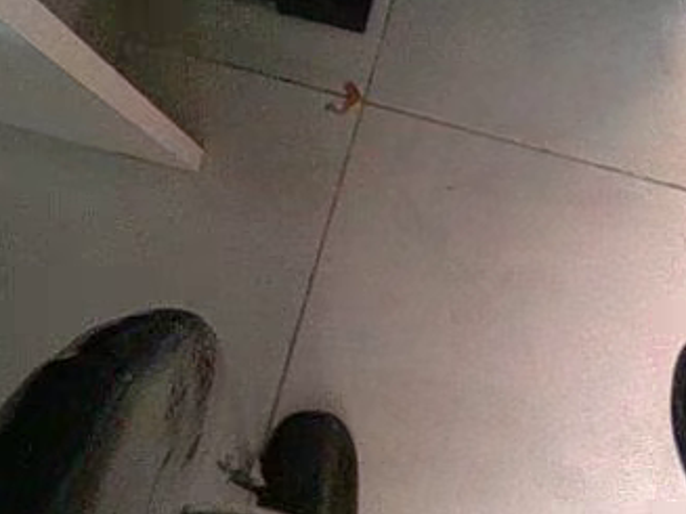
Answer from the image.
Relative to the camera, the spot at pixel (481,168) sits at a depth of 0.635m.
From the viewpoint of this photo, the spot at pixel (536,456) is 0.601m away.
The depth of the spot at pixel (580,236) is 0.621m.
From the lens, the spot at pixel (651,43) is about 0.627m away.
